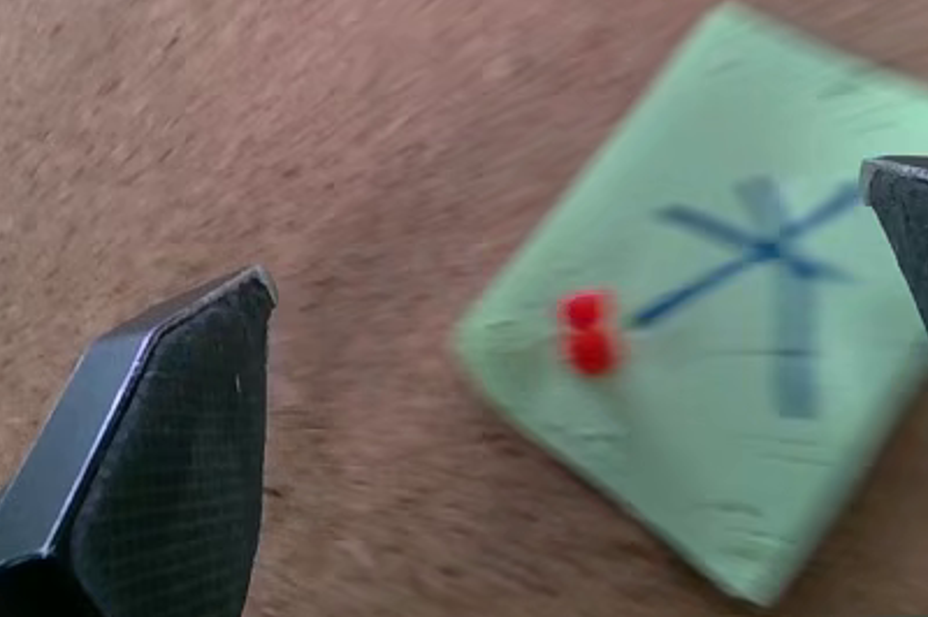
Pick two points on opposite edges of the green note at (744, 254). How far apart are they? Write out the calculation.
Real span: about 5.6 cm
Endpoints: (598, 152), (923, 380)
Apparent span = sqrt((923 - 598)^2 + (380 - 152)^2) = 397 px
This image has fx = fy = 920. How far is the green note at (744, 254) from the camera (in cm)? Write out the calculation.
Depth = focal length * real span / apparent span = 920 * 5.6 / 397 = 13.0 cm
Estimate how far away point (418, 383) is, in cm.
13.2
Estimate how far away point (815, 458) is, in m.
0.117
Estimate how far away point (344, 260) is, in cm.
14.4
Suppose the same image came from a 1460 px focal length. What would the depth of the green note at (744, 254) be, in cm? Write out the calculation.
Depth = focal length * real span / apparent span = 1460 * 5.6 / 397 = 20.6 cm
